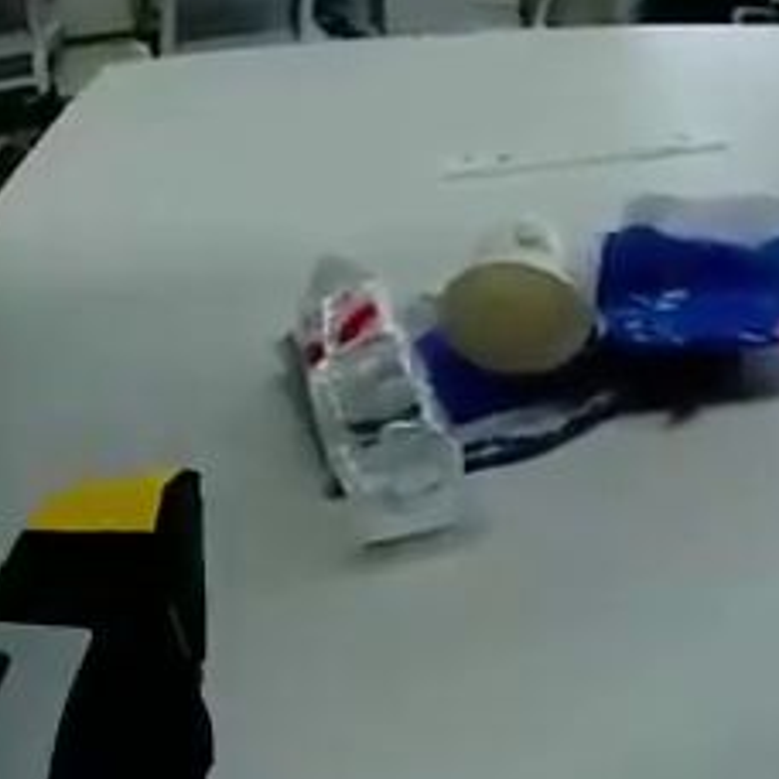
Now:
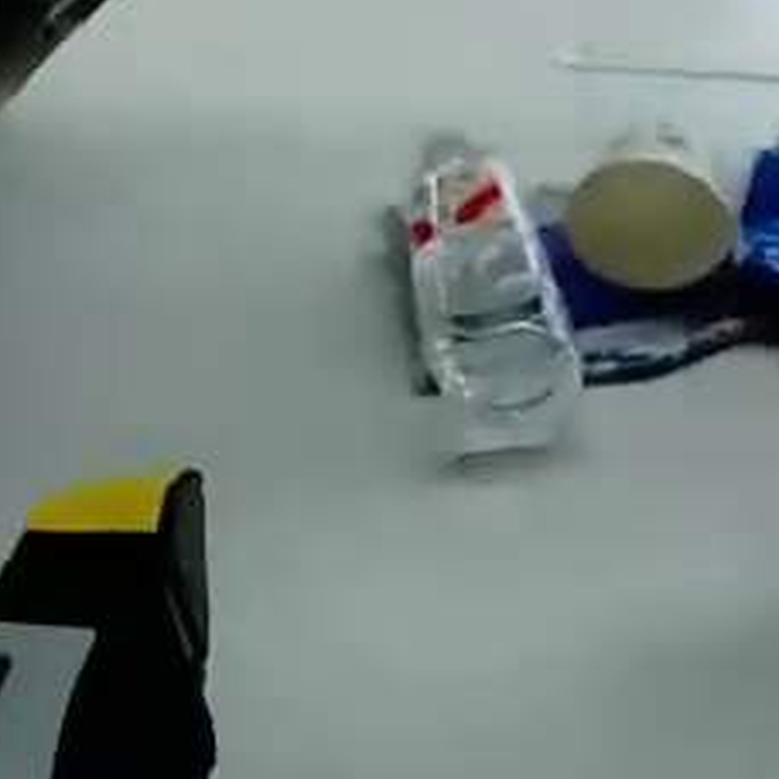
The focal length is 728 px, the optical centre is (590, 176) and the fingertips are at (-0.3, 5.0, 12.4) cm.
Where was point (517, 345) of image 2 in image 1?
[408, 443]
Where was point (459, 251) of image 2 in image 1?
[345, 366]
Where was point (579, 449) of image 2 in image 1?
[476, 527]
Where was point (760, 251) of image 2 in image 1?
[621, 325]
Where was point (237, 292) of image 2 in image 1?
[165, 424]
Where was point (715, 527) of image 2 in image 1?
[605, 578]
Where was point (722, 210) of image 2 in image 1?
[576, 296]
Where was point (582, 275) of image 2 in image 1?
[467, 368]
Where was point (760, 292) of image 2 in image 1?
[632, 360]
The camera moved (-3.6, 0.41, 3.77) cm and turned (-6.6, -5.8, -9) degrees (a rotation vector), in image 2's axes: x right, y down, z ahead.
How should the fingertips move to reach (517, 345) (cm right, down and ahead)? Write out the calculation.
Same point in image 1: (408, 443)
Lens distortion: too large to triangulate
Depth ≈ 27.8 cm
Right of the camera = (x − centre x) × depth / focal length = (517 − 590) × 27.8 / 728 = -2.8 cm
Down from the camera = (y − centre y) × depth / focal length = (345 − 176) × 27.8 / 728 = 6.5 cm
Offset = (right, down, depth) − fingertips = (-2.8, 6.5, 27.8) − (-0.3, 5.0, 12.4) = (-2.5, 1.5, 15.4) cm
Would closing now pinch that exact spot? no
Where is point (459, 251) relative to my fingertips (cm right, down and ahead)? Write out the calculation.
Same point in image 1: (345, 366)
Lens distortion: too large to triangulate
Depth ≈ 28.2 cm
Right of the camera = (x − centre x) × depth / focal length = (459 − 590) × 28.2 / 728 = -5.1 cm
Down from the camera = (y − centre y) × depth / focal length = (251 − 176) × 28.2 / 728 = 2.9 cm
Offset = (right, down, depth) − fingertips = (-5.1, 2.9, 28.2) − (-0.3, 5.0, 12.4) = (-4.8, -2.1, 15.8) cm
Would closing now pinch that exact spot? no
